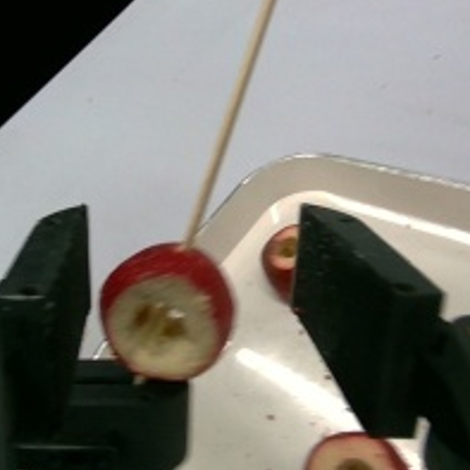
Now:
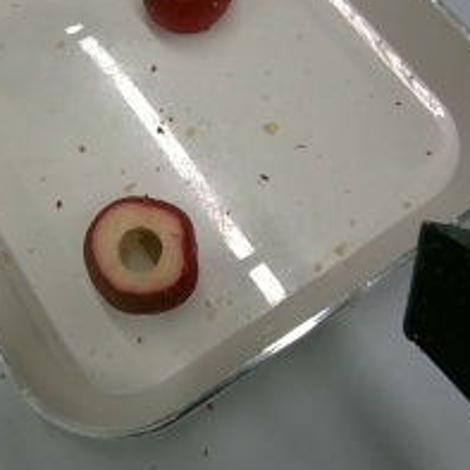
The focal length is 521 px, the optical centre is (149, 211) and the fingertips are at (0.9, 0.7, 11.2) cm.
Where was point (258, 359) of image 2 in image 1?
out of view
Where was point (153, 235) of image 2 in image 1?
[361, 464]
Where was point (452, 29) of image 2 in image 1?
out of view
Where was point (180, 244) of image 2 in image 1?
[388, 462]
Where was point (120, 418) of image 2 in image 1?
out of view
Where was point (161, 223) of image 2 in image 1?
[361, 448]
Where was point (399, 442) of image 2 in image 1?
out of view
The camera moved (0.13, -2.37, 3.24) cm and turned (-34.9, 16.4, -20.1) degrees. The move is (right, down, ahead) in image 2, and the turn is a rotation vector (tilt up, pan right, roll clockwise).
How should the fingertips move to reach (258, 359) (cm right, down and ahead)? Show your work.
Match in image 1: out of view, so can't triangulate
Depth by eye ≈ 12.2 cm
Right of the camera = (x - centre x) · depth / focal length = (258 - 149) · 12.2 / 521 = 2.6 cm
Down from the camera = (y - centre y) · depth / focal length = (359 - 211) · 12.2 / 521 = 3.5 cm
From the fingertips = (right, down, depth) - fingertips = (2.6, 3.5, 12.2) - (0.9, 0.7, 11.2) = (1.7, 2.8, 1.0) cm
If I closed now, would that point be between the fingertips? no
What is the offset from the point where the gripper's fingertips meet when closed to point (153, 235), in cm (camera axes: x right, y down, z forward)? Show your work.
Match in image 1: (361, 464)
Lens distortion: small
With the camera's turn undone = (361, 464) rotated by (34.9, -16.4, 20.1) degrees = (155, 152)
Parallax in y = 152 - 235 = -83 px
Pixels from centre = 152 - 211 = -59 px
Depth = (focal length · move down - pixels from centre · move ahead) / parallax = (521 · (-2.37) - (-59) · 3.24) / (-83) = (-1234.77 - (-191.16)) / (-83) = -1043.61 / (-83) = 12.6 cm
Right of the camera = (x - centre x) · depth / focal length = (153 - 149) · 12.6 / 521 = 0.1 cm
Down from the camera = (y - centre y) · depth / focal length = (235 - 211) · 12.6 / 521 = 0.6 cm
From the fingertips = (right, down, depth) - fingertips = (0.1, 0.6, 12.6) - (0.9, 0.7, 11.2) = (-0.8, -0.1, 1.4) cm
If I closed now, would that point be between the fingertips? maybe
